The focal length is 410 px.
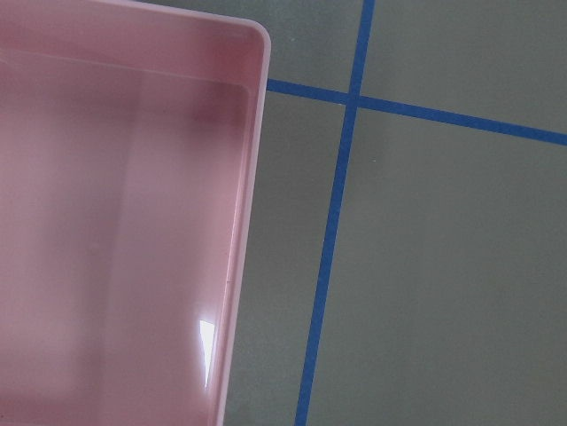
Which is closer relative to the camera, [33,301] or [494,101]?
[33,301]

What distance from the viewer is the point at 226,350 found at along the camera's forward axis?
0.257 metres

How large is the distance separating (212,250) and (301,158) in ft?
0.360

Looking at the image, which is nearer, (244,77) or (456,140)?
(244,77)

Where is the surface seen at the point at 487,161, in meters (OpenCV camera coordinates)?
(0.182, -0.045, 0.368)

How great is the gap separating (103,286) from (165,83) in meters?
0.175

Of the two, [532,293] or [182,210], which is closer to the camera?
[182,210]

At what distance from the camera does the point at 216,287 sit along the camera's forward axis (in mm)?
347

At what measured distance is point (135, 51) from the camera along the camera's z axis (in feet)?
1.013

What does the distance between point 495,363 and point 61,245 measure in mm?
393

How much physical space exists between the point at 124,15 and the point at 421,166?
25.9 cm

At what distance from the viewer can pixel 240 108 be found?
1.133ft

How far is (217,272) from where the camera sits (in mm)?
347

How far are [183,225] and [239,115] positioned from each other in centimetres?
10.4

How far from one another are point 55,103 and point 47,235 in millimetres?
108

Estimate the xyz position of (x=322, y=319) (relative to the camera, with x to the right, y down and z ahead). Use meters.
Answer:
(0.034, 0.094, 0.358)

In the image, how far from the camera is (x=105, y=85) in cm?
33.5

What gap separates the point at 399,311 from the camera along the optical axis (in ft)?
1.194

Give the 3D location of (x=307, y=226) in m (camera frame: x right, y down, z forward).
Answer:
(0.020, 0.013, 0.355)

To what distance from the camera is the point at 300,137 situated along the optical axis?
1.157 ft

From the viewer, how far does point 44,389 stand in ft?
1.103
